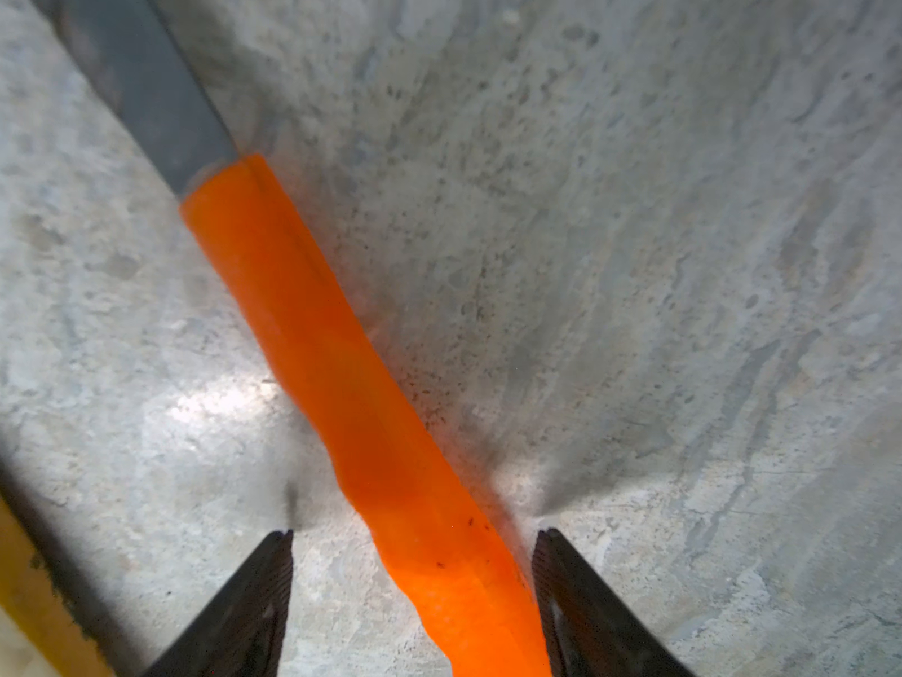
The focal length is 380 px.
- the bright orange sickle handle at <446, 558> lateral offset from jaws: 0.8 cm to the right
